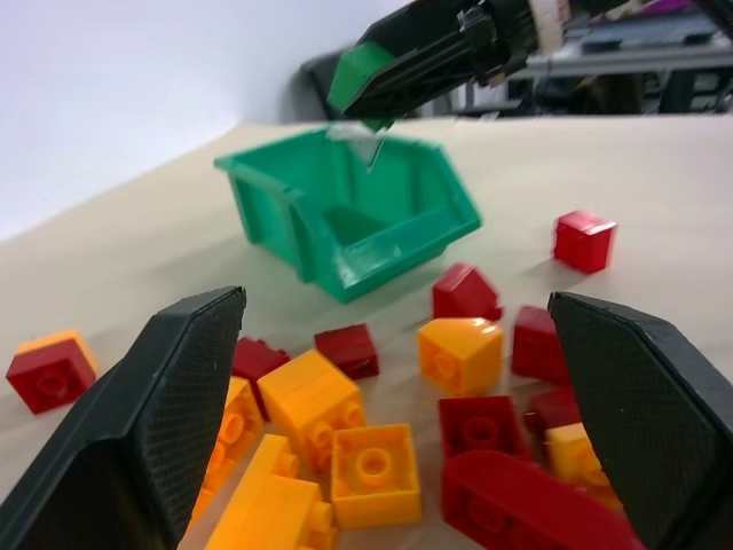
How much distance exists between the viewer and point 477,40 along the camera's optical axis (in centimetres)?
21.2

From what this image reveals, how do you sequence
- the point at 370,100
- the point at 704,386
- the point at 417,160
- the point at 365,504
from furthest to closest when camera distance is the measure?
the point at 417,160
the point at 370,100
the point at 365,504
the point at 704,386

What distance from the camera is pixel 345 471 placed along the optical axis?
0.176 m

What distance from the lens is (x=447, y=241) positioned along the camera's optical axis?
1.039 ft

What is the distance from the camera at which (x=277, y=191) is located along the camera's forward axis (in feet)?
0.985

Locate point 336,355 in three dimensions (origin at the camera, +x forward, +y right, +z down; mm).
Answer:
(241, -16, 42)

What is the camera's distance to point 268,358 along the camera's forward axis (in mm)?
237

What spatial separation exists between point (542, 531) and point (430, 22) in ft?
0.715

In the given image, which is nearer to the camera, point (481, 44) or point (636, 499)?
point (636, 499)

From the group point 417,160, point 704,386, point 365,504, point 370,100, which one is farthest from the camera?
point 417,160

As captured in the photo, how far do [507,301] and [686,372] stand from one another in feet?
0.748

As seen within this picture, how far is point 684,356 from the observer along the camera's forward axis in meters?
0.067

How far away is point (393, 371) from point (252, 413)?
79mm

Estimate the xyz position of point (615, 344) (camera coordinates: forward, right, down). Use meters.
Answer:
(0.077, 0.043, 0.012)

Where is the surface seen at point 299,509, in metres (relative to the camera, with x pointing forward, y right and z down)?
(0.153, -0.023, 0.079)

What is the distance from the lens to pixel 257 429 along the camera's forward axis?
0.725 ft

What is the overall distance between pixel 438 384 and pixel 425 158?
17.5 cm

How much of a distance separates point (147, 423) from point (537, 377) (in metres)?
0.206

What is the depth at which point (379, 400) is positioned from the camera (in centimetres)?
23.3

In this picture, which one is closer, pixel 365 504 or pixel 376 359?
pixel 365 504

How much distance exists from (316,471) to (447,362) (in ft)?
0.255

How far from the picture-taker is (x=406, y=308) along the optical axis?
305 mm

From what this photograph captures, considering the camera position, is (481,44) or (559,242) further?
(559,242)
